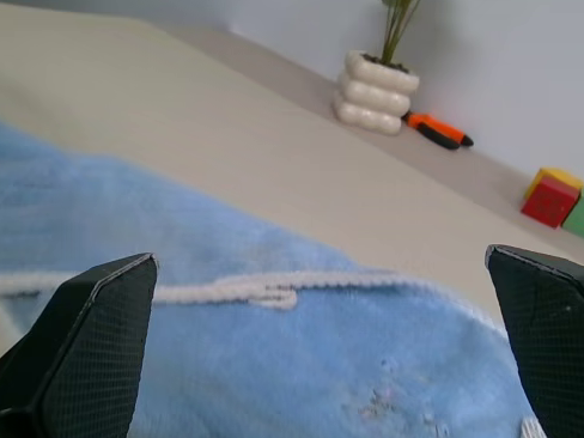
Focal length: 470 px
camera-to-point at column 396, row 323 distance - 26.7cm
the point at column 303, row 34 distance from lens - 81.3cm
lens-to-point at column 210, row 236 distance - 27.7cm
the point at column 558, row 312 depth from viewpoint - 7.7cm
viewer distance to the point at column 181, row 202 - 28.8cm
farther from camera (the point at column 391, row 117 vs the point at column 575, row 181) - The point at column 391, row 117
